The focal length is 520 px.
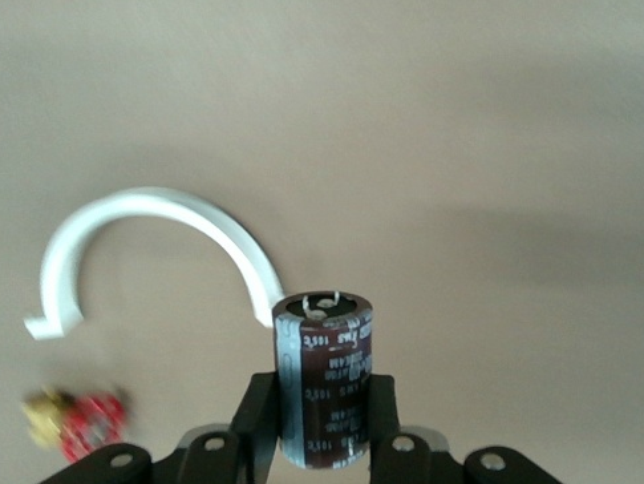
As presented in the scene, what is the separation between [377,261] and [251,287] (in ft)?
0.274

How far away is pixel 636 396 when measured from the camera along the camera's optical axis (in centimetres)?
34.1

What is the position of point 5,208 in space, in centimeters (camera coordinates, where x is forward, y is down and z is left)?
(37.5, -2.4, 22.3)

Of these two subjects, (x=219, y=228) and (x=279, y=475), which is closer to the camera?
(x=219, y=228)

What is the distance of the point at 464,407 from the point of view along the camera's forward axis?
14.39 inches

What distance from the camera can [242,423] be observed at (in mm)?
132

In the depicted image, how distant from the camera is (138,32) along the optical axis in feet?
1.037

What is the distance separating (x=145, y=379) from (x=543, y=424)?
297mm

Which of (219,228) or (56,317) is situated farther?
(56,317)

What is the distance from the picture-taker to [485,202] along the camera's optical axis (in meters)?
0.314

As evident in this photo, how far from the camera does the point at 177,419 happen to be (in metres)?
0.412

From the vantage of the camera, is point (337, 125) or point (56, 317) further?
point (56, 317)

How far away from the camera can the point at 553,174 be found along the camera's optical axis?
11.87 inches

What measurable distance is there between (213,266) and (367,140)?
138 millimetres

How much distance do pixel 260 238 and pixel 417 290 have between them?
0.362 feet

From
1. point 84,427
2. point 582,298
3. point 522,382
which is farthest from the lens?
point 84,427

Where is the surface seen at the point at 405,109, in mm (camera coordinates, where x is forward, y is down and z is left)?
(304, -79, -50)

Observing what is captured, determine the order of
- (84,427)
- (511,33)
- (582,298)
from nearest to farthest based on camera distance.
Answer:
(511,33) → (582,298) → (84,427)

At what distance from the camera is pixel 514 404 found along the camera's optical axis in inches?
14.09

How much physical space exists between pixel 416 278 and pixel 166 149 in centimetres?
18.4

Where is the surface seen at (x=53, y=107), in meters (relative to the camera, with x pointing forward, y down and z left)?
(0.343, -0.088, 0.175)

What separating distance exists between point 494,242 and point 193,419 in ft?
0.870

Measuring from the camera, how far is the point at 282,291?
35.7 cm
